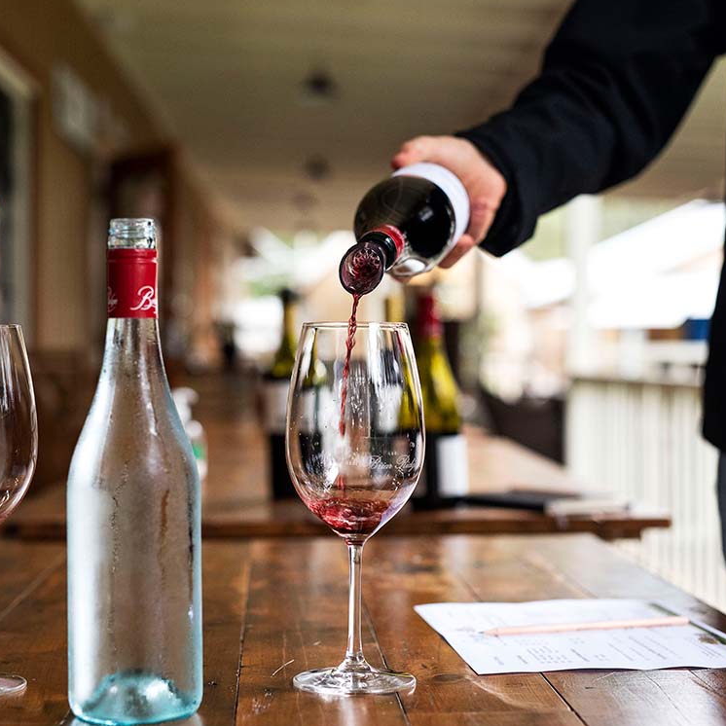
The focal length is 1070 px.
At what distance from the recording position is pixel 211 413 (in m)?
3.83

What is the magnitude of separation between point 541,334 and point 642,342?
553 cm

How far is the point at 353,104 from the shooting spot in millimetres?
7747

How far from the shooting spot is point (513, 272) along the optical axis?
54.1ft

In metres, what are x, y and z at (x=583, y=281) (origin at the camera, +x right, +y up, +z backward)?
(1.66, 0.61, -8.02)

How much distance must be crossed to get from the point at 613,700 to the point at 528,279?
14.4m

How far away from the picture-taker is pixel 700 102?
24.4 feet

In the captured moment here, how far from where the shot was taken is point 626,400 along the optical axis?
4955 millimetres

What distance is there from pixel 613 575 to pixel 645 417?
3757mm

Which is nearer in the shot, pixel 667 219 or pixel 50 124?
pixel 50 124

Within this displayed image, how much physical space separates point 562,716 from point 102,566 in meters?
0.28

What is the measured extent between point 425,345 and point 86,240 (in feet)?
14.7

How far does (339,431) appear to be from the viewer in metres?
0.67

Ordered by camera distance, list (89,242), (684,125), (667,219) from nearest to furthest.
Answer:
1. (89,242)
2. (684,125)
3. (667,219)

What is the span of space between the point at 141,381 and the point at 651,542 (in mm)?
3926

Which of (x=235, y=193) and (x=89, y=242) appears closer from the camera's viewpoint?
(x=89, y=242)

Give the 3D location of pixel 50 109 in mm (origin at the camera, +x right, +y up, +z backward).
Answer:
(-1490, 1207, -5079)

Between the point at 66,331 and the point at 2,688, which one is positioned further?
the point at 66,331

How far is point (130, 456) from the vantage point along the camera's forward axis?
2.00 feet

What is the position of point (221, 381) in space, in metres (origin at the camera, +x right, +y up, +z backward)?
(-0.66, -0.09, -4.95)

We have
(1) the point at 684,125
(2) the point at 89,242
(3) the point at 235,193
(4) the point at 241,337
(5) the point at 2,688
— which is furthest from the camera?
(4) the point at 241,337

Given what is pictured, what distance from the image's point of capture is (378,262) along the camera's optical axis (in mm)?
692

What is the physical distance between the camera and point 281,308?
88.6 inches
